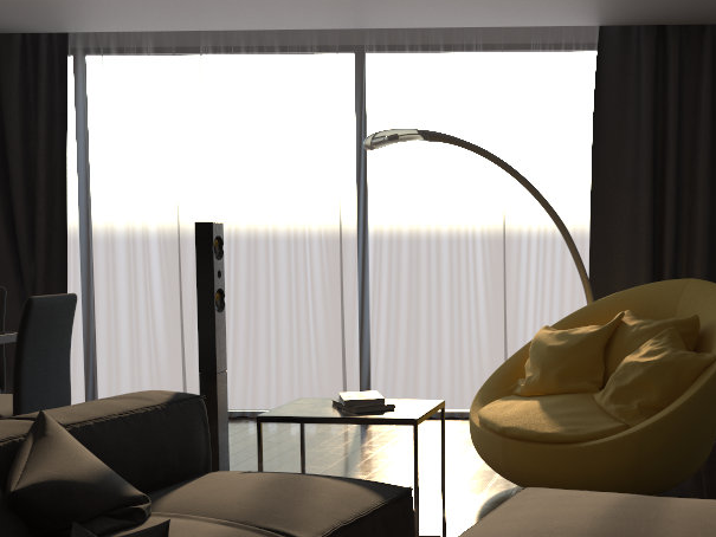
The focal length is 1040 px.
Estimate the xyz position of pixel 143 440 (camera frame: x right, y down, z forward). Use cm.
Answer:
(-67, 55, 346)

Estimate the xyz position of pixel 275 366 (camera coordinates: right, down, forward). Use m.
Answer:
(-0.55, 0.66, 7.20)

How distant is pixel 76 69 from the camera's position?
24.3 ft

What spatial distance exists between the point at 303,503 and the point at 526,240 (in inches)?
158

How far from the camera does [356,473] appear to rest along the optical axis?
5413 mm

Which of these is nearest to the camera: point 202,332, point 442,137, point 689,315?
point 202,332

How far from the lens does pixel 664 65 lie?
6.34 m

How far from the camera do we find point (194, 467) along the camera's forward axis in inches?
145

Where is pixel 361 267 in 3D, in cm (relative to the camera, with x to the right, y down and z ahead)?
(3, 0, 704)

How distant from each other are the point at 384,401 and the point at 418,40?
365 cm

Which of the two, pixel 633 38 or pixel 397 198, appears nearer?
pixel 633 38

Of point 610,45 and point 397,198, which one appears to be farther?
point 397,198

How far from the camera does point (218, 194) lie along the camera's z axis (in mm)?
7259

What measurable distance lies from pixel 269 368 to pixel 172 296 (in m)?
0.81

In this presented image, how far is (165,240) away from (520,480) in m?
3.59

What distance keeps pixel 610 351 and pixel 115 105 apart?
13.2ft

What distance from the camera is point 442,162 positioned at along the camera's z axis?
273 inches

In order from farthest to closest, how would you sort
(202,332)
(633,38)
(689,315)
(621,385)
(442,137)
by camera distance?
(633,38) → (442,137) → (689,315) → (621,385) → (202,332)

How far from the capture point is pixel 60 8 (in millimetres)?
6276

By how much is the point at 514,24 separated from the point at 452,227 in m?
1.43

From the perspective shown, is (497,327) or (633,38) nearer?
(633,38)

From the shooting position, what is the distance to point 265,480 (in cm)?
333

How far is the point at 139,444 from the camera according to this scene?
11.3 ft
